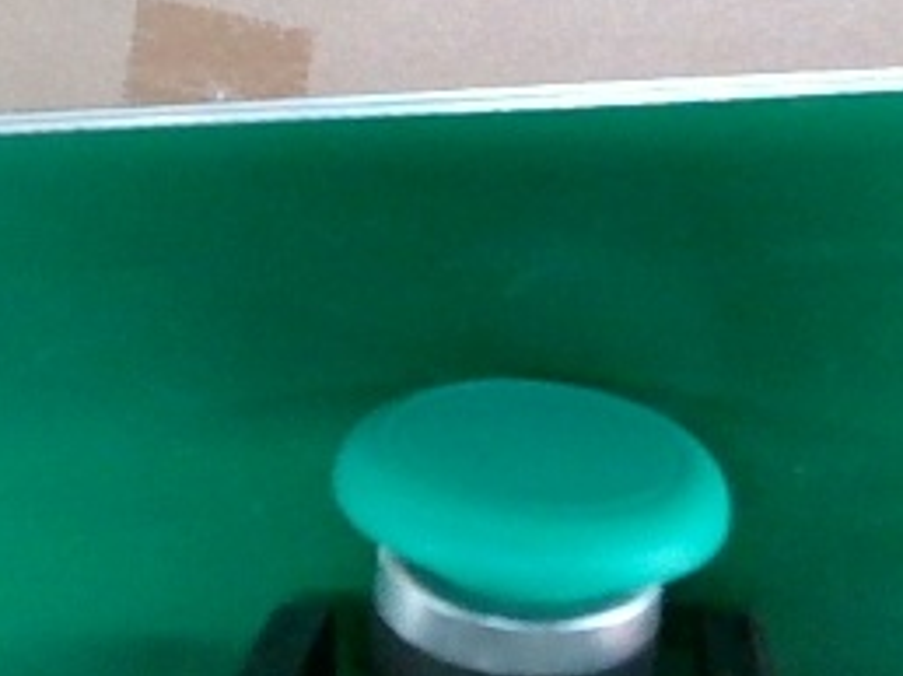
The estimated length of the green button at (537, 492) is 0.039m.
Along the camera's viewing axis, the green button at (537, 492) is 0.136m out.
